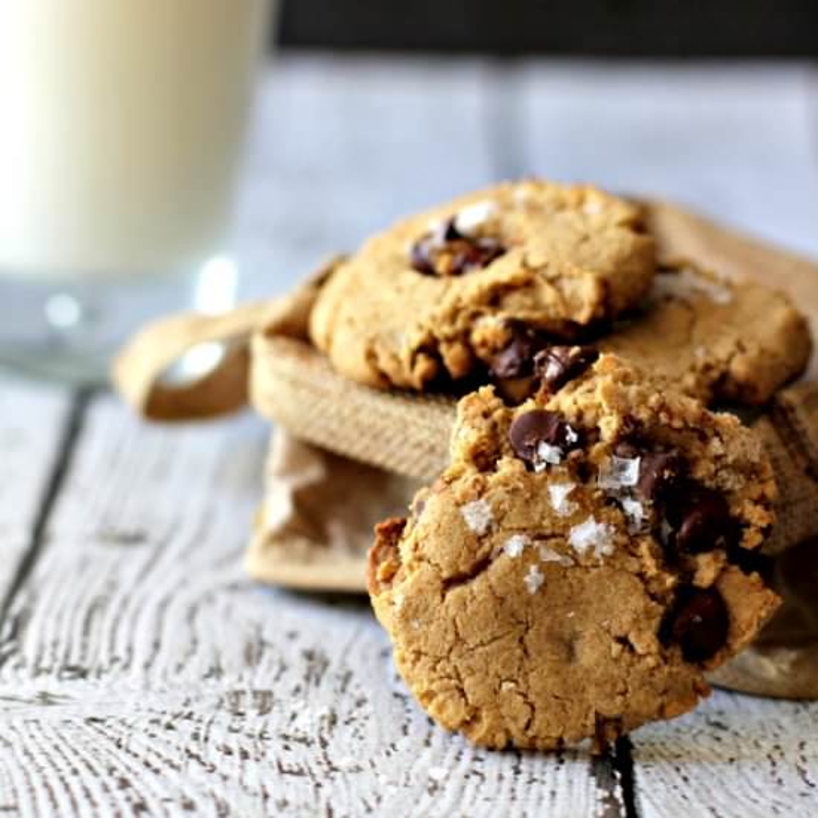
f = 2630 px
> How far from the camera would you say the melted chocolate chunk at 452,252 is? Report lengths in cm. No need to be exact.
Maybe 51 centimeters.
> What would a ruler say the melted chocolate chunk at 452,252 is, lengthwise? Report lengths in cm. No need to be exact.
2 centimeters, roughly.
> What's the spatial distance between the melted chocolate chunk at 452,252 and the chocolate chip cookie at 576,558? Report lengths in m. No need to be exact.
0.09 meters
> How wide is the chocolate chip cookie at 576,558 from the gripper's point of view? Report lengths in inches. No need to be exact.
That'd be about 3 inches.
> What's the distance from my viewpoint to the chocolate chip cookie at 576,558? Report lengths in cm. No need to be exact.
Close to 45 centimeters.
